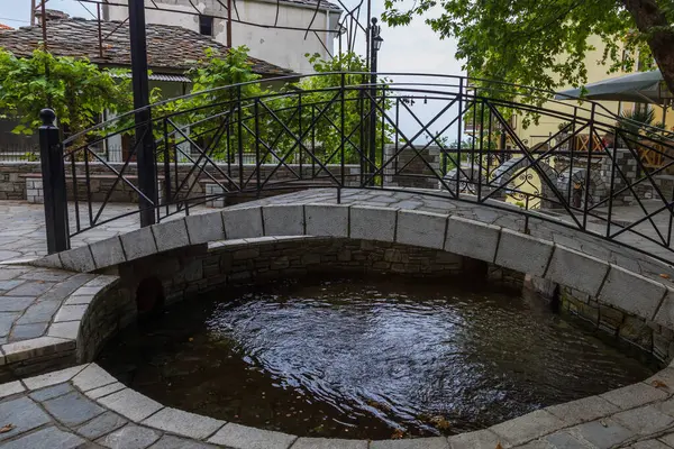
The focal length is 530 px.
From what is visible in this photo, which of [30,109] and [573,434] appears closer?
[573,434]

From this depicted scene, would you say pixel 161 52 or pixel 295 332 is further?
pixel 161 52

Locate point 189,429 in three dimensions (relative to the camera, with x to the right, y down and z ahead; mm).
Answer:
(-808, 1121, 2916)

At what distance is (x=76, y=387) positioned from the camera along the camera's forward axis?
10.9ft

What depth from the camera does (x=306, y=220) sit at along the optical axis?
4.76m

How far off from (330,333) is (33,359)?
3.19m

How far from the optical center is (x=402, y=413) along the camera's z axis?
437cm

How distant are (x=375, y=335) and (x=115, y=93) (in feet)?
23.3

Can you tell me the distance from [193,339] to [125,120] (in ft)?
18.9

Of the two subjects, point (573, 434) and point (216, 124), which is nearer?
point (573, 434)

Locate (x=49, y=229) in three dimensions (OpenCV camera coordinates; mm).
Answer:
(-2900, 51, 5387)

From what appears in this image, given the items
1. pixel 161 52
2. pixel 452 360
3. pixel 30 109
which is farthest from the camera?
pixel 161 52

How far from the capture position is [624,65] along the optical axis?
8273 millimetres

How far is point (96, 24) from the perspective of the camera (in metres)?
16.1

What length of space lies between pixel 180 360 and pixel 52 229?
185 cm

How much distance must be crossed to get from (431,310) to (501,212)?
254 centimetres

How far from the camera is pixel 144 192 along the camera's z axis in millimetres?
5586

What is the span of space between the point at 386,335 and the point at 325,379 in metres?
1.33

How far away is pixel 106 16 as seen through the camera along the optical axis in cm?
1928

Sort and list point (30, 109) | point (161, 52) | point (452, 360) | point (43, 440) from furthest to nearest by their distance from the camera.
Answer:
point (161, 52), point (30, 109), point (452, 360), point (43, 440)

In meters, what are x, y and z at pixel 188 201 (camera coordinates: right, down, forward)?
(-1.39, -0.22, 4.99)

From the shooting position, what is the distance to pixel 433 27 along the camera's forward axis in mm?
7820

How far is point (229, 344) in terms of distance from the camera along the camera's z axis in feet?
19.1
